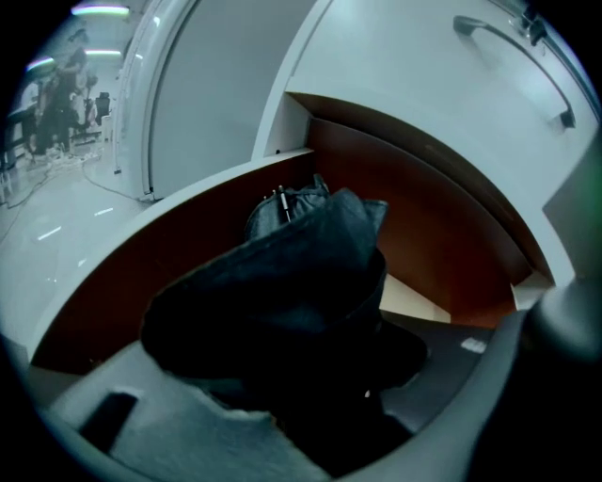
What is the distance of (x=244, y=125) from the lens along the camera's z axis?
382 millimetres

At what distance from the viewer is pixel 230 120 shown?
1.092ft

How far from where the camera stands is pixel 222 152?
377 millimetres

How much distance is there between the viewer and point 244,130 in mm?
395

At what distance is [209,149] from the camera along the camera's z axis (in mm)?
329

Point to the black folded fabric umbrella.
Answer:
(282,273)
